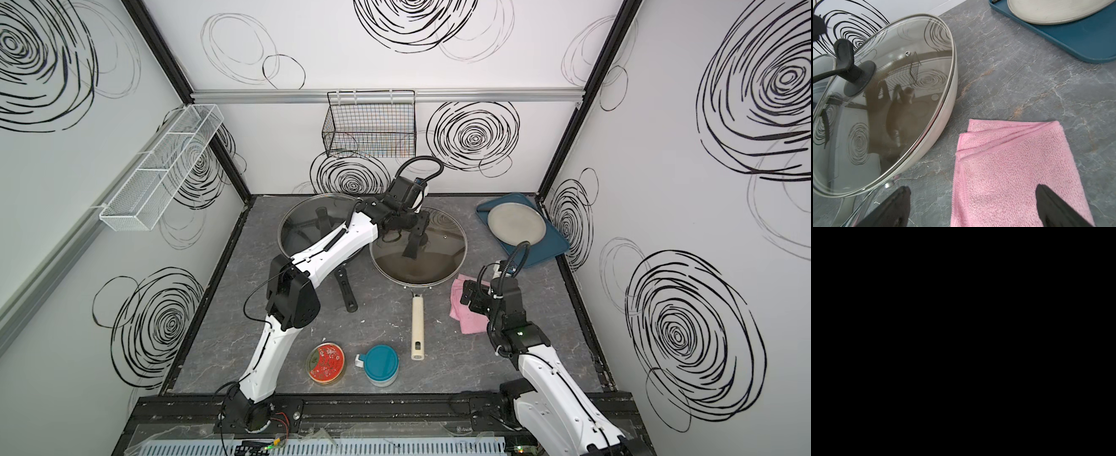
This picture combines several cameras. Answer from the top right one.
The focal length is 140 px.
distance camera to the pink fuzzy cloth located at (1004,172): 18 cm
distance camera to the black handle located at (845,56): 21 cm
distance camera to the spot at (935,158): 25 cm
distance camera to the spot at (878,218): 7 cm
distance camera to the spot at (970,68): 29 cm
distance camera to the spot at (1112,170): 14 cm
